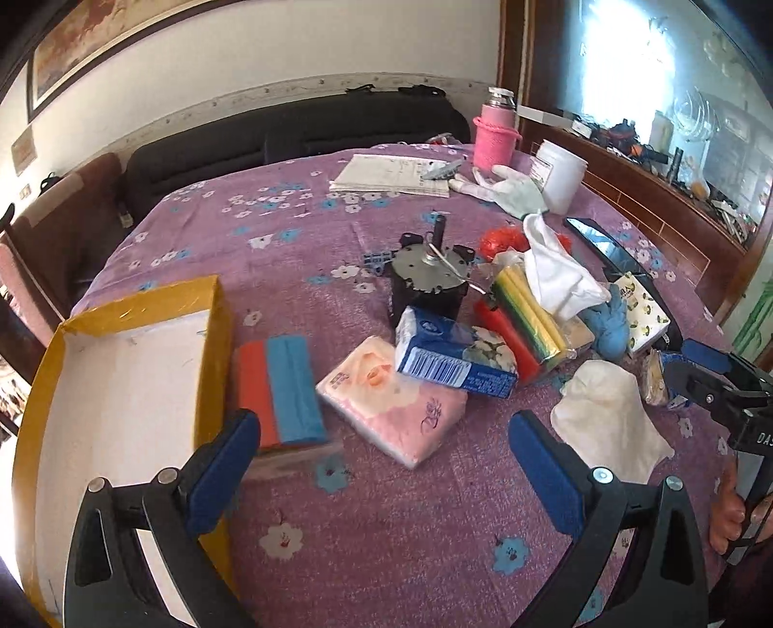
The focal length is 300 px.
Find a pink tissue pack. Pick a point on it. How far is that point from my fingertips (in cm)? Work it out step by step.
Where the fingertips would meet: pixel (384, 402), depth ~ 13.1 cm
Pink tissue pack: pixel (392, 401), depth ~ 16.5 cm
Ahead = object depth - fingertip depth = 16.5 - 13.1 = 3.4 cm
Right of the fingertips ~ 0.4 cm
Down from the fingertips ~ 0.9 cm
Straight-line distance = sqrt(ahead**2 + right**2 + down**2) = sqrt(3.4**2 + 0.4**2 + 0.9**2) = 3.5 cm
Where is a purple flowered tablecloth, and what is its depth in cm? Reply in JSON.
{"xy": [387, 546], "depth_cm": 12.7}
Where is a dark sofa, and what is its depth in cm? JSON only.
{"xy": [290, 135], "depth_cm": 114.3}
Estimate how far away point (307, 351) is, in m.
0.207
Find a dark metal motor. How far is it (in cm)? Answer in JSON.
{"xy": [430, 276], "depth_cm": 20.2}
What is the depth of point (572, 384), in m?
0.179
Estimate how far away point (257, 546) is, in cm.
12.1
